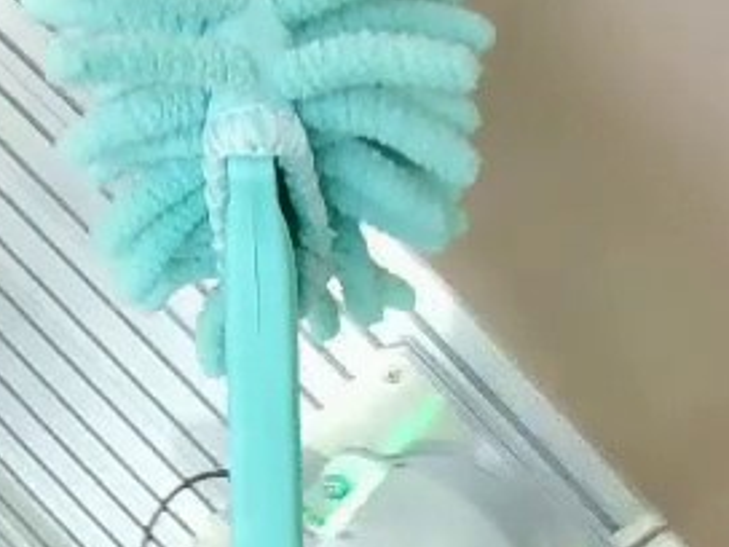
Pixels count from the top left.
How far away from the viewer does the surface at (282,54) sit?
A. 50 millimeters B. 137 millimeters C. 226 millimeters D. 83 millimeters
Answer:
B.
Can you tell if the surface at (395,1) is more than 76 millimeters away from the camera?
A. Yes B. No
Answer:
A.
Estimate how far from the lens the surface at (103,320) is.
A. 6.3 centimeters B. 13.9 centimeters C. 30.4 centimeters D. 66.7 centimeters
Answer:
D.
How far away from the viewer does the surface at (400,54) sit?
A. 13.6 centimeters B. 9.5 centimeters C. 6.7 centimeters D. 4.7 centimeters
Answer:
A.
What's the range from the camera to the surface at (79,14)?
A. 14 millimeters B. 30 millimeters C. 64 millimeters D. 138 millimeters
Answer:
D.
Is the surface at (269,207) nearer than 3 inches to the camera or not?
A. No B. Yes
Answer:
A.
